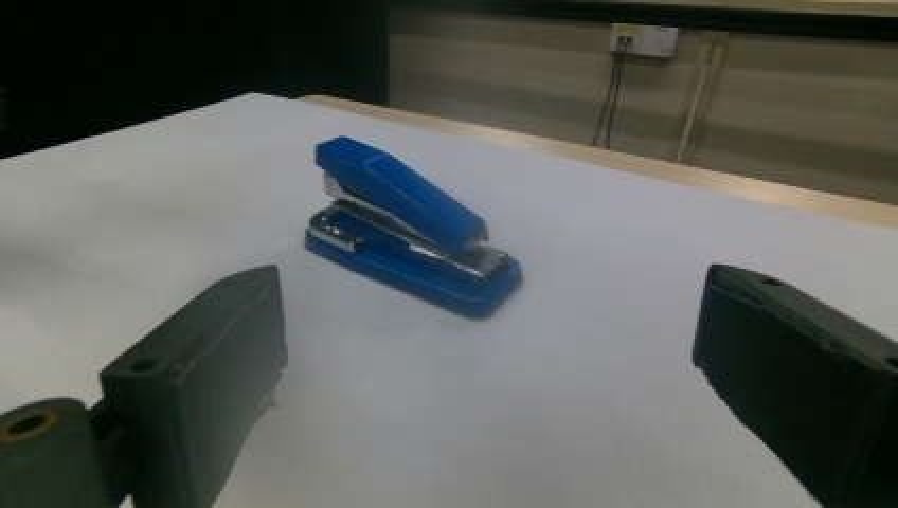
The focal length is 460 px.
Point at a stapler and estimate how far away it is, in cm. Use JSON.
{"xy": [394, 229], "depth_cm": 25.9}
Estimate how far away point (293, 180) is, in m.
0.370
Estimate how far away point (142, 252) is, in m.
0.284
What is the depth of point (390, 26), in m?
1.590
